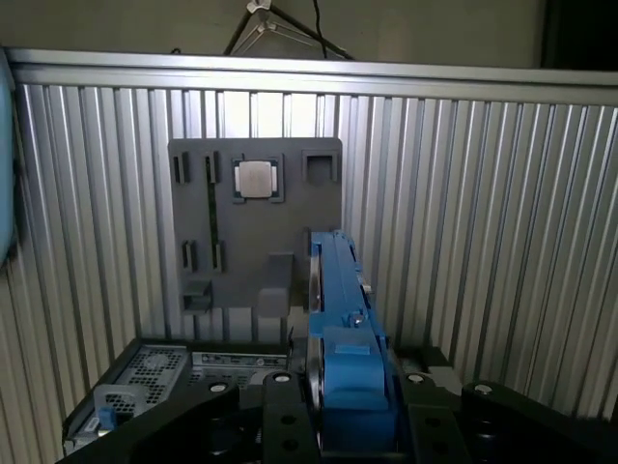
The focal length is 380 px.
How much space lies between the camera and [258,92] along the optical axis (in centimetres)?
45.4

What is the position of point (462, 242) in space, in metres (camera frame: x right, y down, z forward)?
(0.201, 0.006, 0.499)

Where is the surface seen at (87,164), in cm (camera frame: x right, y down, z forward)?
(-26.8, -8.8, 46.0)

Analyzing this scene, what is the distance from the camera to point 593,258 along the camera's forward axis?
1.676 ft

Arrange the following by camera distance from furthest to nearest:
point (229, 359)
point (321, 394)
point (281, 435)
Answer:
point (229, 359) → point (321, 394) → point (281, 435)

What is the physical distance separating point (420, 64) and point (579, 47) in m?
0.952

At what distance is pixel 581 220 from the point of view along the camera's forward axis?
49.9cm

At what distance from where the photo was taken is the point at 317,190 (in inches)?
18.31

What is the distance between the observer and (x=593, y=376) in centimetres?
55.1

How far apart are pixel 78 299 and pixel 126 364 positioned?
110 mm

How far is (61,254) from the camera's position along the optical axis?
0.483 m

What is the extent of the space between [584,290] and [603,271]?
0.036 m

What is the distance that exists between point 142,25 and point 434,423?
1.380m

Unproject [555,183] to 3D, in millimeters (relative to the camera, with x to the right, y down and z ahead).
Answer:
(320, -70, 490)

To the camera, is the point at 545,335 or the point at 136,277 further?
the point at 545,335

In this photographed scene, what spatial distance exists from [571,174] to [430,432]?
523mm

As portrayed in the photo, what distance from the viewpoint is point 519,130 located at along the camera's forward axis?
18.70 inches

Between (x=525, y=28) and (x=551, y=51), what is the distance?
0.112m

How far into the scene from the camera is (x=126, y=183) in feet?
1.532

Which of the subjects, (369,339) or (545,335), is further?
(545,335)

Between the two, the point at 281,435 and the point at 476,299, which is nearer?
the point at 281,435

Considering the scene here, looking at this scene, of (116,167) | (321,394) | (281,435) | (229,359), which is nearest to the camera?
(281,435)

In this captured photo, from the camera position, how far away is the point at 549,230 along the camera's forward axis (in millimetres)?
500
